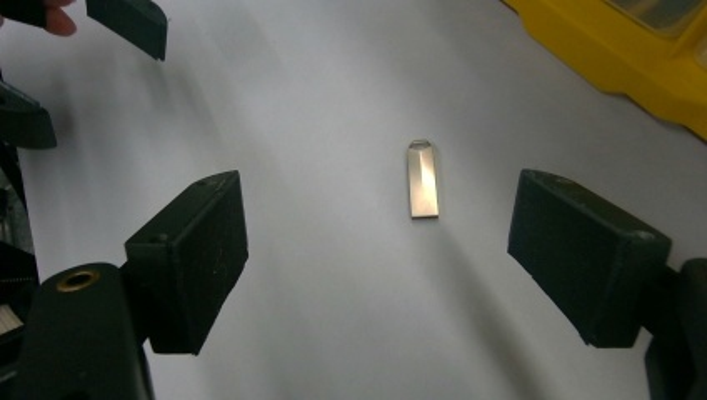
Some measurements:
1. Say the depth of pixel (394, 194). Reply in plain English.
It's about 171 mm away.
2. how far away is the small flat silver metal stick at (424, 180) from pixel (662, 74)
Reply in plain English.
My estimate is 98 mm.
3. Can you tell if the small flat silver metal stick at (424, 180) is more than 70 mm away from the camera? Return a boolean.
true
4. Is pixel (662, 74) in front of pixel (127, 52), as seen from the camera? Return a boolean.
true
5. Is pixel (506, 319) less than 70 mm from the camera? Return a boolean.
false
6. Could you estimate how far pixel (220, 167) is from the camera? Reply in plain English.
201 mm from the camera.
